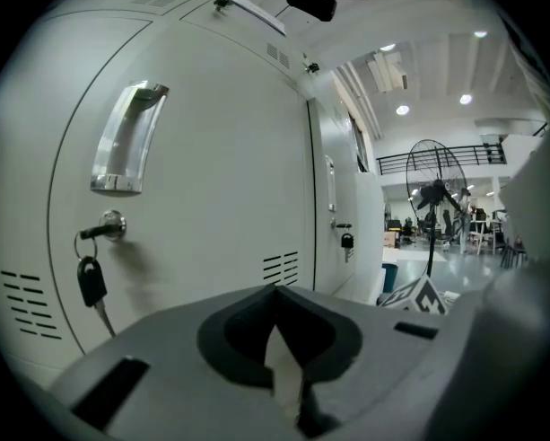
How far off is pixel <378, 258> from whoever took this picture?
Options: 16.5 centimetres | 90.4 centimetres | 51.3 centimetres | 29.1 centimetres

51.3 centimetres

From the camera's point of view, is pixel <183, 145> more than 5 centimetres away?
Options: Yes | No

Yes

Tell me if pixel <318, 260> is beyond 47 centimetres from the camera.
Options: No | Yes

No

